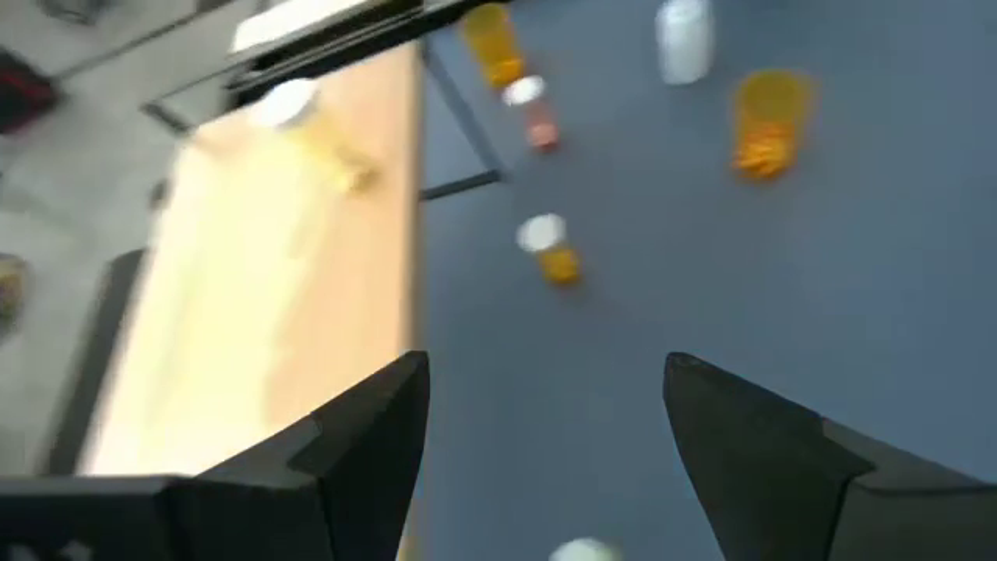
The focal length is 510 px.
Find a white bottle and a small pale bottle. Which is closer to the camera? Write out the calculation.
White bottle: pixel (697, 39), depth ≈ 37.2 cm
Small pale bottle: pixel (541, 236), depth ≈ 32.7 cm
Compare the depths: 32.7 < 37.2
Answer: small pale bottle
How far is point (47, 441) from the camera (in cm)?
170.6
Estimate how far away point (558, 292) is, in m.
0.375
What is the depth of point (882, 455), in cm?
6.3
